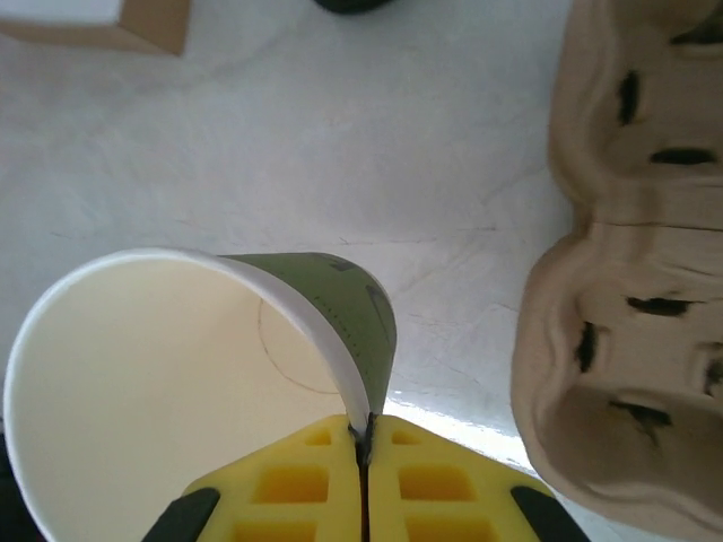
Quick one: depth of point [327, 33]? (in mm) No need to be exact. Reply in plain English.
Roughly 296 millimetres.

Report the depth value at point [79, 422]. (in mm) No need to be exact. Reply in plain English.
Roughly 113 millimetres from the viewpoint.

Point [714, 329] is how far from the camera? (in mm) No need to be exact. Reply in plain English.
Looks like 180 millimetres.

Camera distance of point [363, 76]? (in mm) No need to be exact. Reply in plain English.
The depth is 288 millimetres.

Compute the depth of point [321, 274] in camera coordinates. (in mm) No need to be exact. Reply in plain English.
Around 114 millimetres.

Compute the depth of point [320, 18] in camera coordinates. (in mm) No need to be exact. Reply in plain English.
It's 296 millimetres away.

